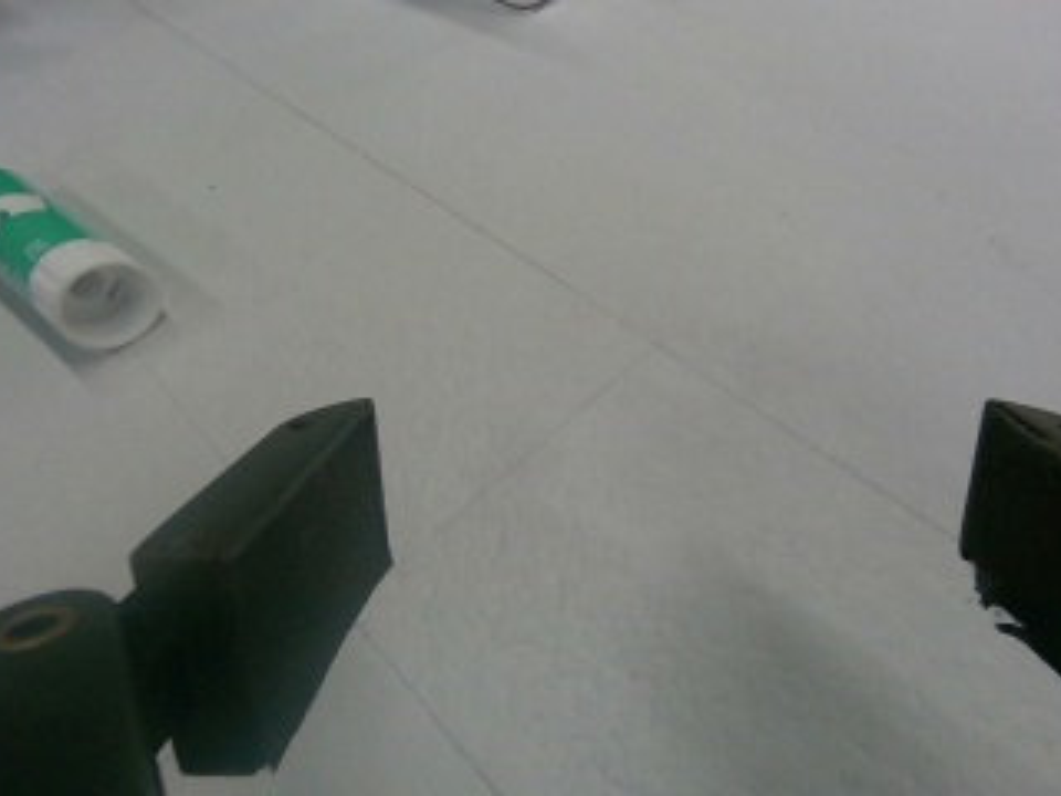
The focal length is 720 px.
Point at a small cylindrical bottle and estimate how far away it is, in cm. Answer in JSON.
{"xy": [94, 293], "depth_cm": 18.5}
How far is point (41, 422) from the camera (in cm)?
17.9
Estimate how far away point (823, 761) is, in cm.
12.3
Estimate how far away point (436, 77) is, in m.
0.270
